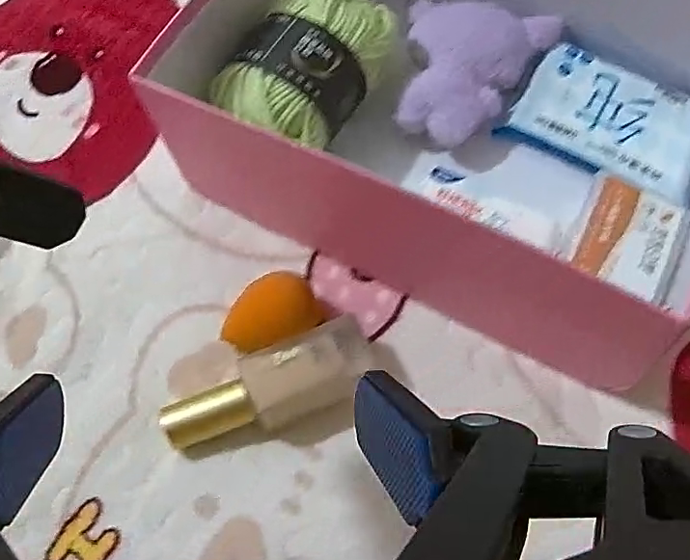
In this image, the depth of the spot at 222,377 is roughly 37 centimeters.
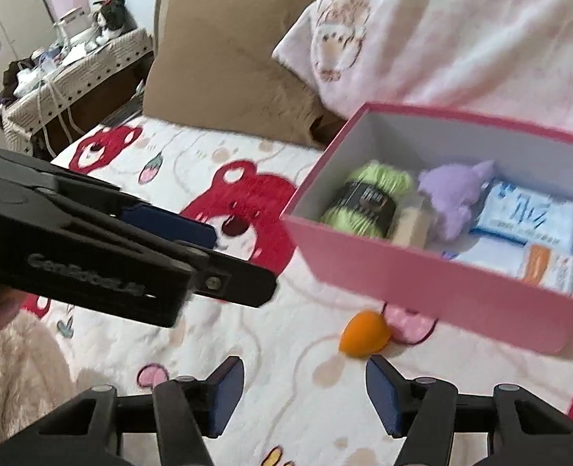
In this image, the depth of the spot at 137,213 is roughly 19 centimeters.
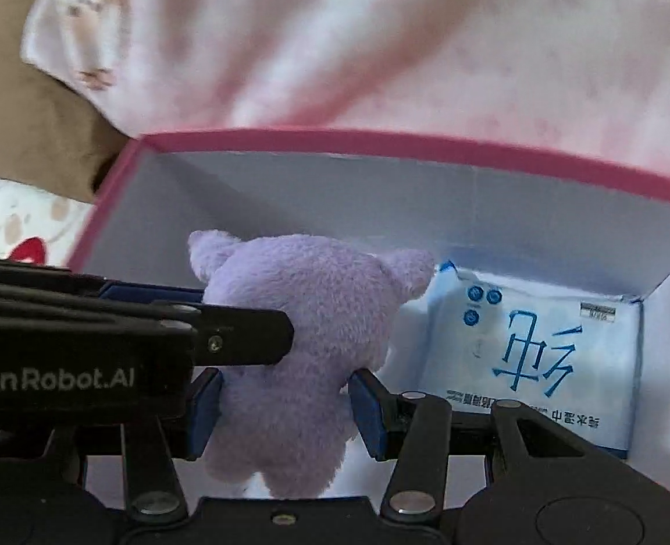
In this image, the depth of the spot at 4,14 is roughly 29 centimeters.
